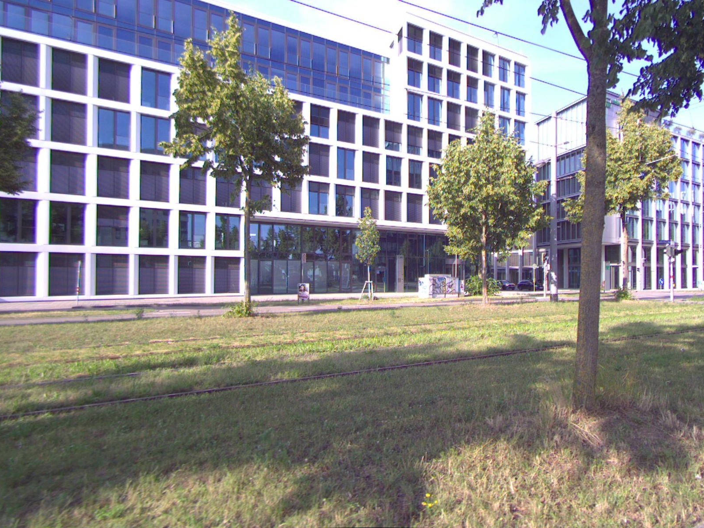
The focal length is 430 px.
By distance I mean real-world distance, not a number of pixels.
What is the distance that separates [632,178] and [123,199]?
3281 centimetres

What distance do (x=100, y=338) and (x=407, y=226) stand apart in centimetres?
3725

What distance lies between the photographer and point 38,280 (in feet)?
100

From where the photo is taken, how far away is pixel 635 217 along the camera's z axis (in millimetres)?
64165

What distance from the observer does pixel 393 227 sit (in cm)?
4635

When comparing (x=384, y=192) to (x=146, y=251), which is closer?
(x=146, y=251)

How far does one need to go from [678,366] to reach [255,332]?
318 inches

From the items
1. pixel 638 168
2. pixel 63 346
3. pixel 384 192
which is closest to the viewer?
pixel 63 346

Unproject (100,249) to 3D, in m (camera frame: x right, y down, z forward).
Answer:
(-18.03, -0.98, 32.09)

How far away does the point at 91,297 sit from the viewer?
31.2 m

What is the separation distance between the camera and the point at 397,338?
9.14 m

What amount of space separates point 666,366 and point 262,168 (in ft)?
42.0

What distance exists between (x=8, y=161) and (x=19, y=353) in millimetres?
14997

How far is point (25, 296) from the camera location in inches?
1186

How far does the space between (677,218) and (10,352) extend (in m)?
87.2

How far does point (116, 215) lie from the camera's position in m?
32.8

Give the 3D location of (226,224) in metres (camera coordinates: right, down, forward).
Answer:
(-10.33, -3.16, 36.58)

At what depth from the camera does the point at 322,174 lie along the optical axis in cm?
4008

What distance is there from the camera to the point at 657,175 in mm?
21118

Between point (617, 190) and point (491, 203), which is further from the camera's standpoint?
point (617, 190)

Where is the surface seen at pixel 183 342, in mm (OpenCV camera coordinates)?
(-3306, 1486, 8690)

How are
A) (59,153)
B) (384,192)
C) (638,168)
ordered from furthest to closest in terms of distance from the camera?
(384,192) → (59,153) → (638,168)

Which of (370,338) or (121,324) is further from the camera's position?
(121,324)
